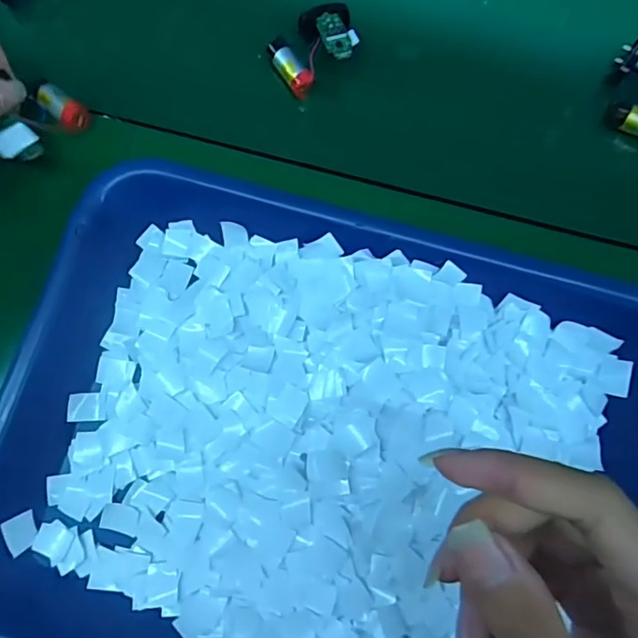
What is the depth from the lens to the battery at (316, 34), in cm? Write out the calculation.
Opposite edges: (277, 74), (349, 10)
True span parallel to the image plane ≈ 6.0 cm
Apparent span = sqrt((349 - 277)^2 + (74 - 10)^2) = 96 px
Focal length ≈ 520 px
Distance from the camera = focal length * true span / apparent span = 520 * 6.0 / 96 = 32.5 cm
